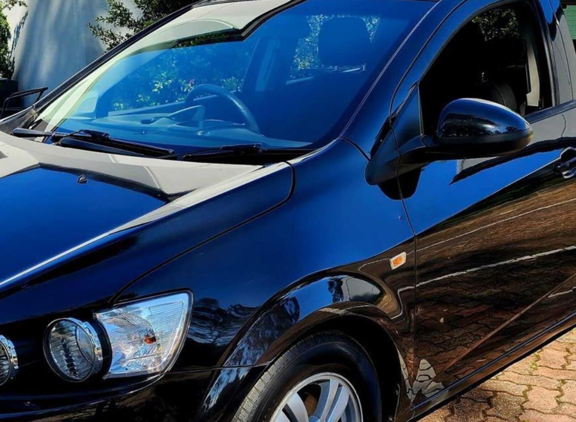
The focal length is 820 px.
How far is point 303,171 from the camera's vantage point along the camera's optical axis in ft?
8.44

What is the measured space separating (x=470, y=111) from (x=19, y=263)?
153 centimetres

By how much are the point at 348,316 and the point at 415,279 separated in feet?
1.15

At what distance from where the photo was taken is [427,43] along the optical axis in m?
3.03

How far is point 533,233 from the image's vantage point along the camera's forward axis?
10.8 ft

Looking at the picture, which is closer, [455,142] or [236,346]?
[236,346]

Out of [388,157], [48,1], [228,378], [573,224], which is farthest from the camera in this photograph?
[48,1]

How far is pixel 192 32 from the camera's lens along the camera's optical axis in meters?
3.77

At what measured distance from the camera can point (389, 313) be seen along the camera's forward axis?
266cm

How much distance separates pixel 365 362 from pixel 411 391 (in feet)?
1.08

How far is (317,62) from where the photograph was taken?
3.17 m

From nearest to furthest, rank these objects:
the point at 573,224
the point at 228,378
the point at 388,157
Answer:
the point at 228,378
the point at 388,157
the point at 573,224

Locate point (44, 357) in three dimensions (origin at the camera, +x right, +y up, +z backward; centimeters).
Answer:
(-63, -38, -208)

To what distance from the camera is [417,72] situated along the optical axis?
295 centimetres

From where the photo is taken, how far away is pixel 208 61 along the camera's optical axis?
11.5 feet

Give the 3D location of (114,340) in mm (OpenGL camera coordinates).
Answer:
(-450, -336, -2102)

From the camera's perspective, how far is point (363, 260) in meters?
2.57

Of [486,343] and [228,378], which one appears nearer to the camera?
[228,378]

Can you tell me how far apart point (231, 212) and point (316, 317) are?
0.40m

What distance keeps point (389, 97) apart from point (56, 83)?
1028 cm

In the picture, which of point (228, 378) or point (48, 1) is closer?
point (228, 378)

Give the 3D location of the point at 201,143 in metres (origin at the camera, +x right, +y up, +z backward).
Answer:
(-0.31, 0.24, -2.93)

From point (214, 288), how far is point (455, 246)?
1045mm
